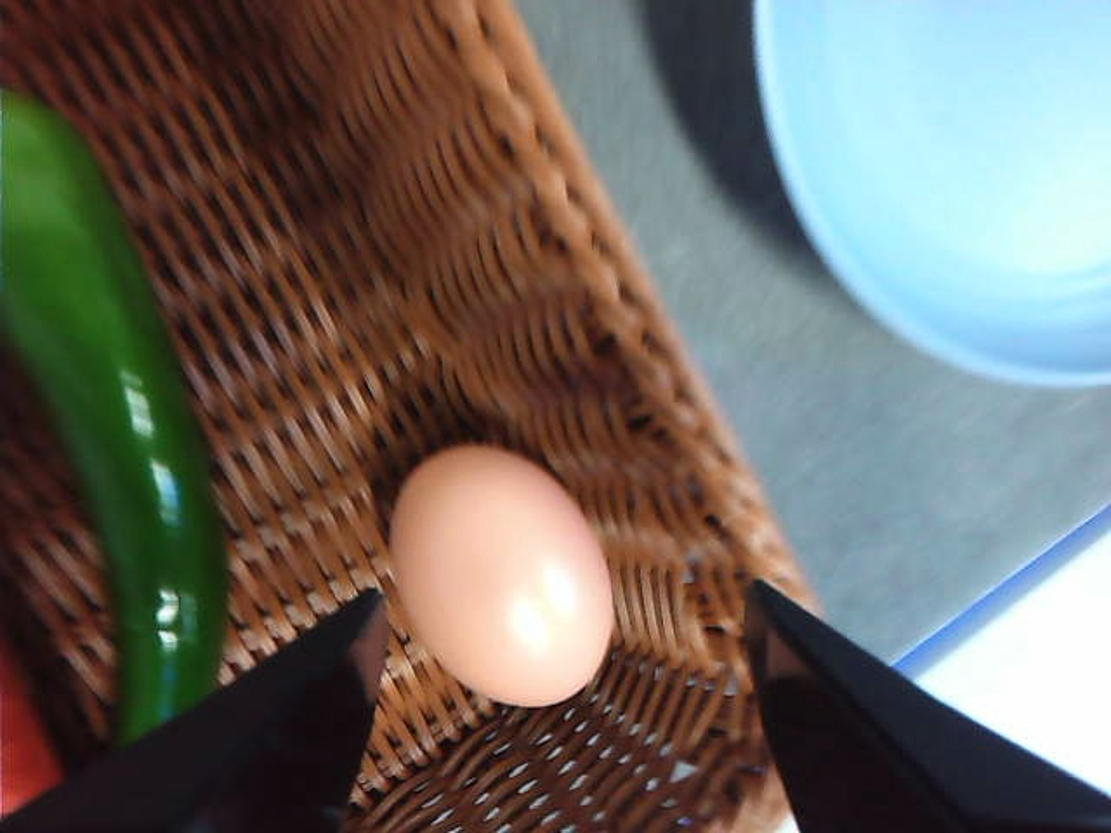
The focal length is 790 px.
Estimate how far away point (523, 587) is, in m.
0.16
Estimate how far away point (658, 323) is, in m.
0.16
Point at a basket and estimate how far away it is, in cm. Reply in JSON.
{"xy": [400, 276], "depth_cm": 19.2}
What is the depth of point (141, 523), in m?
0.15
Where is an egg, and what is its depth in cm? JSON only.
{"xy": [499, 564], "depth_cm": 16.2}
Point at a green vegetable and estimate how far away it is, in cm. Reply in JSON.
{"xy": [78, 313], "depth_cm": 14.6}
